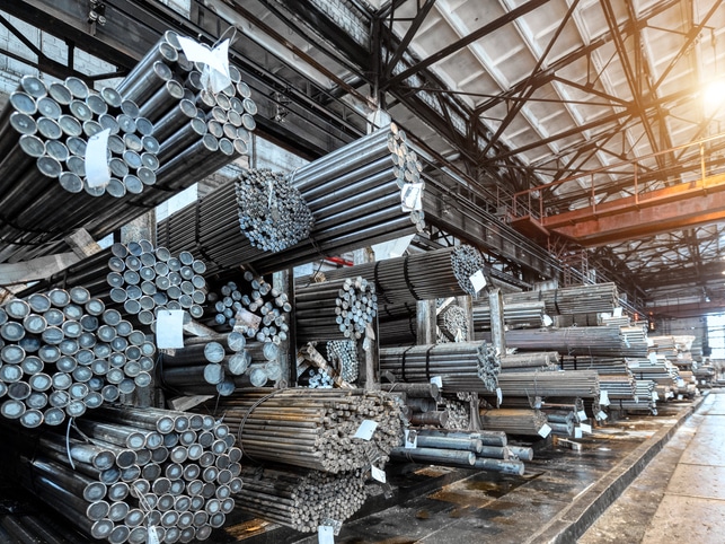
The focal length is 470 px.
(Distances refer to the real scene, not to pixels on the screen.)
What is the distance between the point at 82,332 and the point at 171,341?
0.38 m

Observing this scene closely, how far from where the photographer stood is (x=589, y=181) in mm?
14029

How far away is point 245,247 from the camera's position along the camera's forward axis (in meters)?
2.96

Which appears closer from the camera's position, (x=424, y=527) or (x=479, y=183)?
(x=424, y=527)

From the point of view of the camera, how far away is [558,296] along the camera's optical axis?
8832mm

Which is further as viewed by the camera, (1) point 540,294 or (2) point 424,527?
(1) point 540,294

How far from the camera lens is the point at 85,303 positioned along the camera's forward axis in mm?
1970

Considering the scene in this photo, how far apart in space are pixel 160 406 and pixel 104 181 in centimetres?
193

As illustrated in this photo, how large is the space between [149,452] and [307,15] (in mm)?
6018

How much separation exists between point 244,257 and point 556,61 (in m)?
7.81

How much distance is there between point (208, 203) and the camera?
3.15 meters

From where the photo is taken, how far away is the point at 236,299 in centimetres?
351

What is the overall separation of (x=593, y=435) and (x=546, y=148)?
271 inches

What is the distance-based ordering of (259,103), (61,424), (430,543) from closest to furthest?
(61,424)
(430,543)
(259,103)

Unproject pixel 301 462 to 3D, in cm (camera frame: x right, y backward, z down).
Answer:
(-34, -260, 105)

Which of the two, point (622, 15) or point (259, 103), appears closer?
point (259, 103)

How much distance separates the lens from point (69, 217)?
2.01m

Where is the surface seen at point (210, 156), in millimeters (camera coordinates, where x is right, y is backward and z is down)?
(-677, -2082, -513)

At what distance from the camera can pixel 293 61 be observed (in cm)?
781

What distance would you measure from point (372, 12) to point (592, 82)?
4378mm

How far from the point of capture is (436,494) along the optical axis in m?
4.79

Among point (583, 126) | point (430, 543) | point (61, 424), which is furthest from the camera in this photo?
point (583, 126)

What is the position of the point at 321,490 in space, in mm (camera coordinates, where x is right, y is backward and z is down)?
(-248, -2872, 1324)
